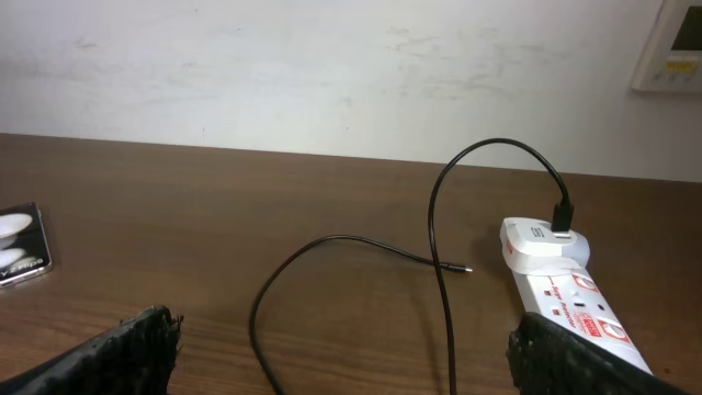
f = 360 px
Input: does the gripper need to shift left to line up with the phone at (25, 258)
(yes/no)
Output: Yes.
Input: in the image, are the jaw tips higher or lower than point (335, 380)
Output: Higher.
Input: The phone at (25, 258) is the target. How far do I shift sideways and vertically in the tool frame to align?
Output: Left: 0.338 m, down: 0.141 m.
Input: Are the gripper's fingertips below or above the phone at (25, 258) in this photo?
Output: Below.
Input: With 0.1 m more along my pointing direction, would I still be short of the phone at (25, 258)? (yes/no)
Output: Yes.
